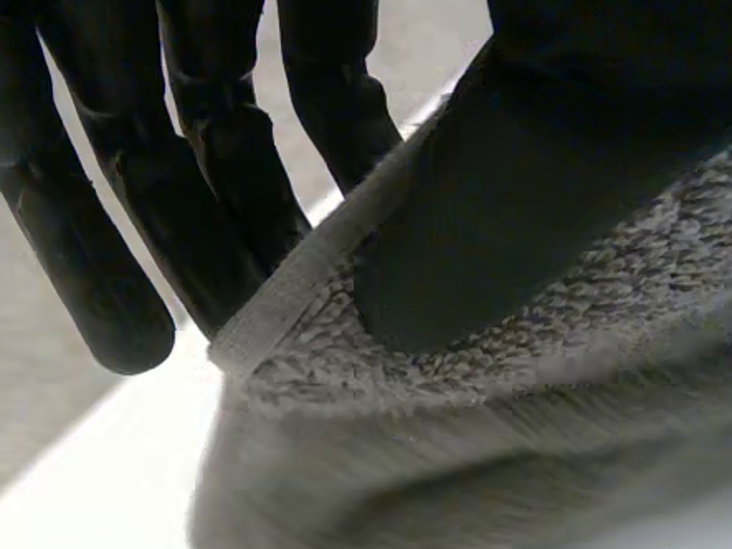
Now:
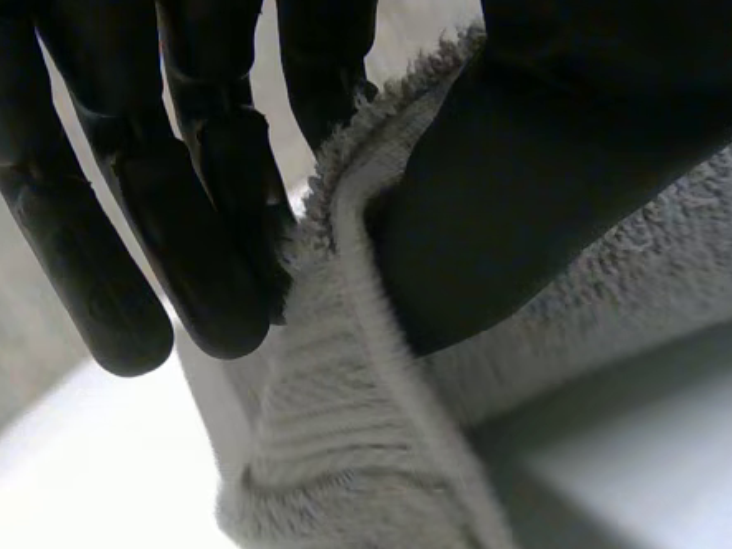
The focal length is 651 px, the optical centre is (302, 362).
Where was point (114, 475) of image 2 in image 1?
out of view
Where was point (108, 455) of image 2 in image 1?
out of view
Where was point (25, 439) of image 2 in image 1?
out of view
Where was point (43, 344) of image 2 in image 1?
out of view
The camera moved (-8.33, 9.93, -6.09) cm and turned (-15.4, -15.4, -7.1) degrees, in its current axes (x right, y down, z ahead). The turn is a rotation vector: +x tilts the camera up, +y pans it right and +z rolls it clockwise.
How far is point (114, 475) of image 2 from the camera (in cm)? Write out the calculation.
Match in image 1: out of view, so can't triangulate
Depth ≈ 39.9 cm
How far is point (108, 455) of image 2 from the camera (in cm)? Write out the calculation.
Match in image 1: out of view, so can't triangulate
Depth ≈ 42.8 cm
